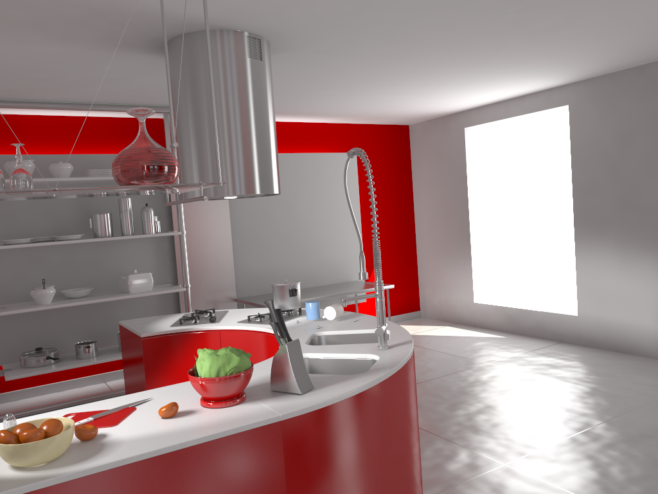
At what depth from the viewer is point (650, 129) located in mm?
4959

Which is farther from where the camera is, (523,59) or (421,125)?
(421,125)

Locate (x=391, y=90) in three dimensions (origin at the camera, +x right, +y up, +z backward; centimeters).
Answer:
(58, 145, -530)

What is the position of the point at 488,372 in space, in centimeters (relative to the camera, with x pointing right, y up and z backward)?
(141, -111, -505)

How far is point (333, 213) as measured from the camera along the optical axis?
21.9ft

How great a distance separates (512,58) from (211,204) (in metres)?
3.13

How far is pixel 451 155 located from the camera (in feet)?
23.0

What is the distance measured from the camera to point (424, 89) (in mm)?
5344

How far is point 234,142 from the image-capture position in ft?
10.9

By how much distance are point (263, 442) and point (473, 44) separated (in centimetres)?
319

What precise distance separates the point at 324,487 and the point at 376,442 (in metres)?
0.29

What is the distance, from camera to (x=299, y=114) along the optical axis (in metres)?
6.21

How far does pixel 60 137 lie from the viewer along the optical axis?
5385mm

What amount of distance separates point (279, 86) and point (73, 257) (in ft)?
7.97

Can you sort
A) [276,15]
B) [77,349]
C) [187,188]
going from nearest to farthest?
1. [187,188]
2. [276,15]
3. [77,349]

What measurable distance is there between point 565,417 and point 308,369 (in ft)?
7.36

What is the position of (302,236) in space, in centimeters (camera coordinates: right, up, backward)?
(-29, 12, -645)

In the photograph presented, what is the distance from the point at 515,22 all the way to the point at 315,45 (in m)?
1.25

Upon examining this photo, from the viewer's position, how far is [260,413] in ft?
6.05

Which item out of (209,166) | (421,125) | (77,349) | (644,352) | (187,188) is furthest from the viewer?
(421,125)

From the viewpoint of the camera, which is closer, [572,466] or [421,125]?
[572,466]

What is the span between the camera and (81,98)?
4.73 metres

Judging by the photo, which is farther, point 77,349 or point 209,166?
point 77,349
